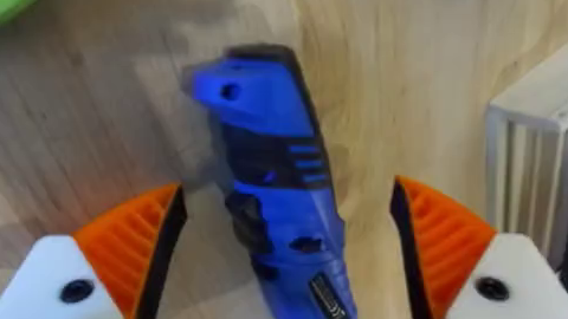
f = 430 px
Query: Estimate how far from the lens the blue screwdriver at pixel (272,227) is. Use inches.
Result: 7.4 inches
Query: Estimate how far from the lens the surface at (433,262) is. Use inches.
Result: 6.0 inches
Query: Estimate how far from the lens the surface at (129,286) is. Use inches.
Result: 5.7 inches
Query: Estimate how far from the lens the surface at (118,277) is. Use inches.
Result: 5.9 inches
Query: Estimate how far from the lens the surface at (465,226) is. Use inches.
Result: 6.5 inches
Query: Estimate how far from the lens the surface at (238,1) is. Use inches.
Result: 7.0 inches
